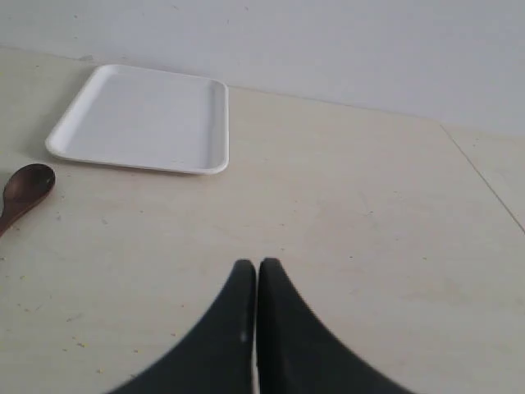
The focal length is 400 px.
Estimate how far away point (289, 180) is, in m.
0.48
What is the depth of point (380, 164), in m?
0.55
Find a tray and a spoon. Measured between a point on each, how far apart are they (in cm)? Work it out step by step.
Tray: at (144, 119), depth ≈ 52.9 cm
Spoon: at (22, 194), depth ≈ 36.8 cm
Offset in the image plane ≈ 11.1 cm
Depth offset = 52.9 - 36.8 = 16.1 cm
Distance = √(offset in the image plane² + depth offset²) = √(11.1² + 16.1²) = 19.6 cm
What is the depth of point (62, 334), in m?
0.28
